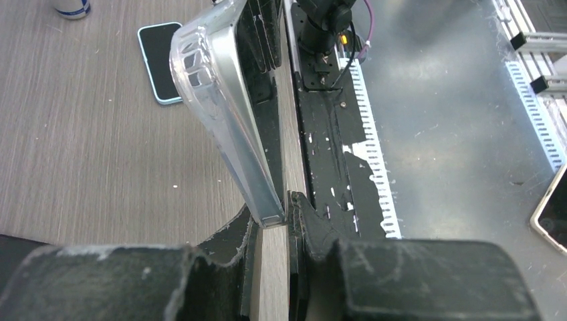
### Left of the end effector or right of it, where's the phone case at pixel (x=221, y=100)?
Left, I think.

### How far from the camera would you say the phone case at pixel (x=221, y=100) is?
7.5cm.

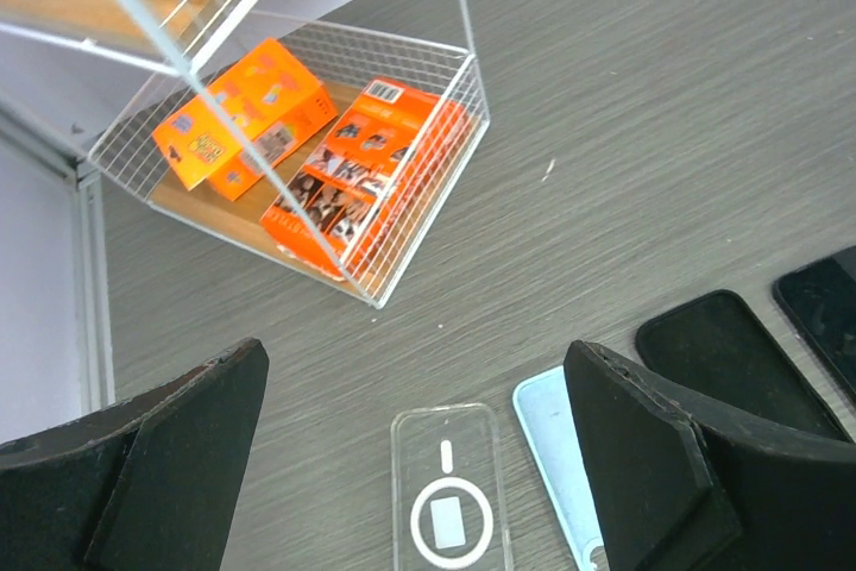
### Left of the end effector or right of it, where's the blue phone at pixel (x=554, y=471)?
Right, I think.

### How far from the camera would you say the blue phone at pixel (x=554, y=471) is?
33.5cm.

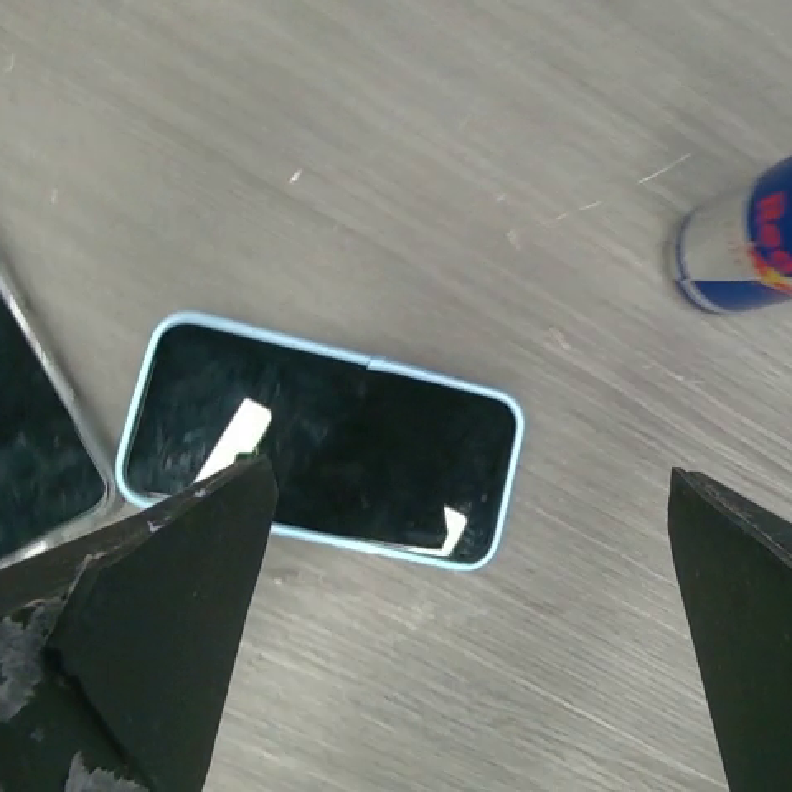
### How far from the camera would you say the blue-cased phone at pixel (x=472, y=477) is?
29.8cm.

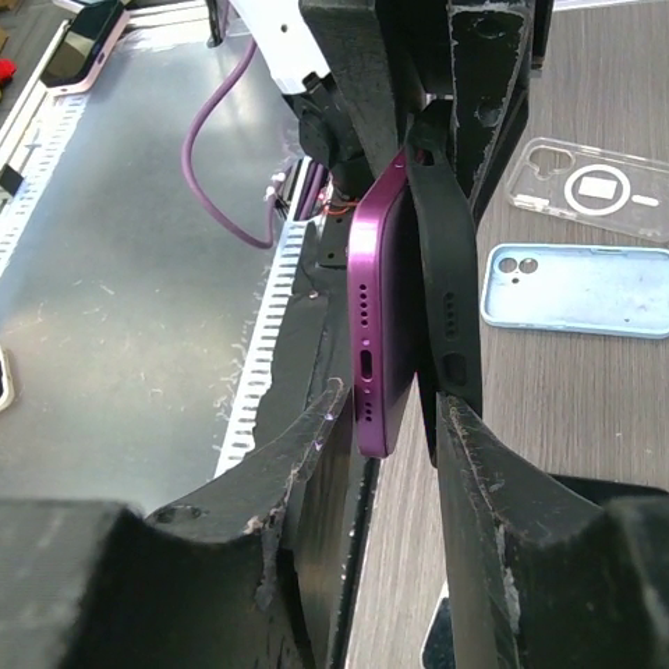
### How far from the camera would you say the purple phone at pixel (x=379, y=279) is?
13.2cm.

